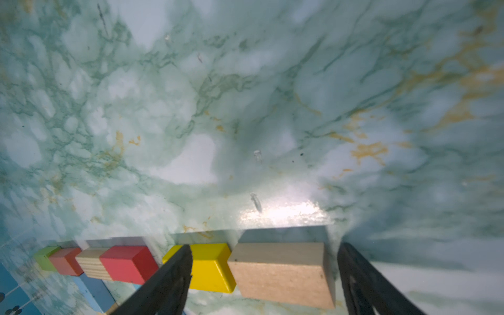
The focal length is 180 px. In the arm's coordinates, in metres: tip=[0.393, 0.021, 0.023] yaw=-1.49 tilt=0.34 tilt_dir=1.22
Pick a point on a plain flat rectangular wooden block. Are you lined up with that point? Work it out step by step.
Plain flat rectangular wooden block: at (280, 272)
Where the gripper would land: (270, 233)
Error right in the picture ≈ 0.010 m
Error up in the picture ≈ -0.009 m
Picture right, in the arm's axes = (cos(yaw), sin(yaw)) = (cos(-1.49), sin(-1.49)) = (0.081, -0.997)
Picture up, in the arm's axes = (-sin(yaw), cos(yaw)) = (0.997, 0.081)
Move = error right × picture right + error up × picture up = 0.010 × (0.081, -0.997) + (-0.009) × (0.997, 0.081) = (-0.008, -0.011) m
New position = tip + move = (0.393, 0.021) + (-0.008, -0.011) = (0.385, 0.010) m
Length of the move = √((-0.008)² + (-0.011)²) = 0.014 m
Lined up (within 0.02 m)? 0.014 < 0.02, so yes
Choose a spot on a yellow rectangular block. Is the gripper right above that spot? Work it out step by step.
Yellow rectangular block: at (210, 269)
Where the gripper would land: (270, 233)
Error right in the picture ≈ -0.037 m
Error up in the picture ≈ -0.027 m
Picture right, in the arm's axes = (cos(yaw), sin(yaw)) = (cos(-1.49), sin(-1.49)) = (0.081, -0.997)
Picture up, in the arm's axes = (-sin(yaw), cos(yaw)) = (0.997, 0.081)
Move = error right × picture right + error up × picture up = -0.037 × (0.081, -0.997) + (-0.027) × (0.997, 0.081) = (-0.030, 0.035) m
New position = tip + move = (0.393, 0.021) + (-0.030, 0.035) = (0.363, 0.056) m
Length of the move = √((-0.030)² + 0.035²) = 0.046 m
Lined up (within 0.02 m)? 0.046 ≥ 0.02, so no
